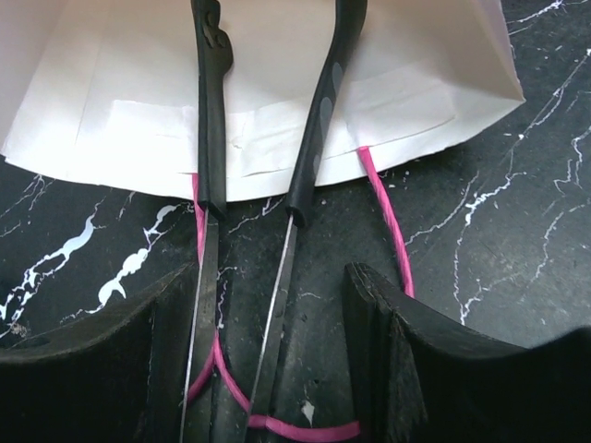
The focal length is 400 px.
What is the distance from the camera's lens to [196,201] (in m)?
0.175

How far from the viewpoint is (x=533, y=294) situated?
0.140m

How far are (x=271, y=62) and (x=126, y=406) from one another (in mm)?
177

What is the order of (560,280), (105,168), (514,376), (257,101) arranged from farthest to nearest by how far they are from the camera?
(257,101), (105,168), (560,280), (514,376)

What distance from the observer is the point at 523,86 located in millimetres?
181

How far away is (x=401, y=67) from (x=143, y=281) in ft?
0.472

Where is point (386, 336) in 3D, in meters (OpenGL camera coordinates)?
(0.019, -0.025, -0.086)

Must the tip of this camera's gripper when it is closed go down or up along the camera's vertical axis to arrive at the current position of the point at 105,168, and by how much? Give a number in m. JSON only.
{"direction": "up", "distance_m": 0.041}

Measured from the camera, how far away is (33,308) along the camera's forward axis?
173 mm

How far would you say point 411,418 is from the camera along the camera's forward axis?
2.75 inches

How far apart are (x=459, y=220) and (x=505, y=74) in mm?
57

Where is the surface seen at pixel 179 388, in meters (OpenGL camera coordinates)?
(-0.034, -0.049, -0.116)

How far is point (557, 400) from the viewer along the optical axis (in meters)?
0.038

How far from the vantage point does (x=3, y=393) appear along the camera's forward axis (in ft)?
0.156

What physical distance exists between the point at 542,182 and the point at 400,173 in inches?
2.17

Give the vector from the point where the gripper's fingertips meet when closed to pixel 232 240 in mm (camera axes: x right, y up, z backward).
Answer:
(-18, 11, -22)

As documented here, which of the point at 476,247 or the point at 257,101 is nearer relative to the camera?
the point at 476,247

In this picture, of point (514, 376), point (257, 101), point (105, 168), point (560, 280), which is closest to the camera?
point (514, 376)

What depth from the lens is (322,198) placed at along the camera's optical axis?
0.566 feet

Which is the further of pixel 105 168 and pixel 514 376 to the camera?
pixel 105 168

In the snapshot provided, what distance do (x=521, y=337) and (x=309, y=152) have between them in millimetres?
100

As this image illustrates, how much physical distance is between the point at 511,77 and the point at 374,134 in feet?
0.179

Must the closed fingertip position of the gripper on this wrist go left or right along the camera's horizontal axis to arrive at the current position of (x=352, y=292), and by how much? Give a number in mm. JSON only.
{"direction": "right", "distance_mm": 27}

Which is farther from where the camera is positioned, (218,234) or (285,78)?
(285,78)

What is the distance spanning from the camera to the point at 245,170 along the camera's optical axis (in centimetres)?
18.4

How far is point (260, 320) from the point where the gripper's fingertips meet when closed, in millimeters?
20

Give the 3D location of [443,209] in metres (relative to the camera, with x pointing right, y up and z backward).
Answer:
(0.059, 0.005, -0.161)
